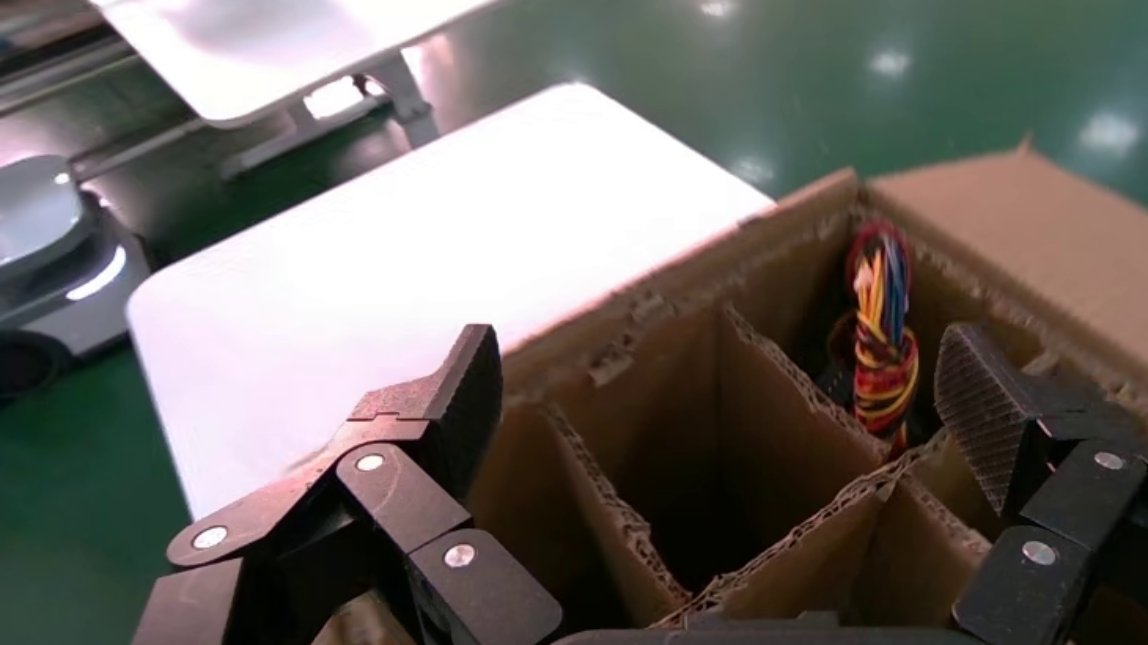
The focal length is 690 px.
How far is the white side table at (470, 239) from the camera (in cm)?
71.6
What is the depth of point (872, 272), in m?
0.243
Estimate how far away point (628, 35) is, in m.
2.285
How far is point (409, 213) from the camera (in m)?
0.777
